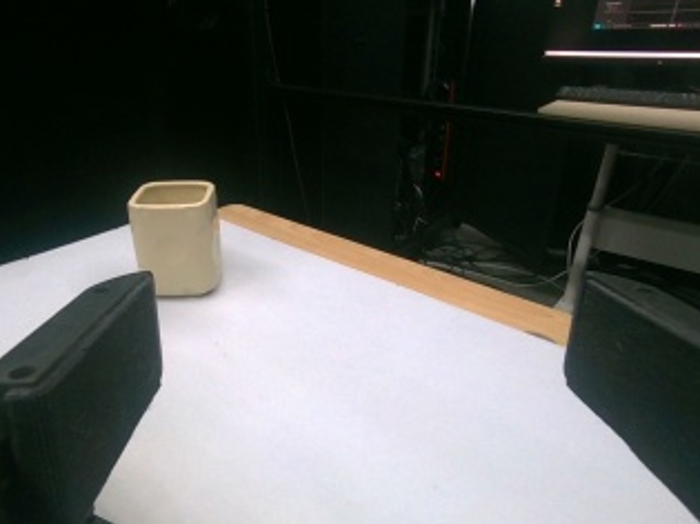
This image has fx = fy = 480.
I need to know if point <603, 183> is closer than 3.1m to the camera.
Yes
Give the depth of point <494, 265> relative to the camera.
Roughly 2.14m
How much larger is the depth of point <505, 176> than that of point <290, 143>?
Roughly 0.33m
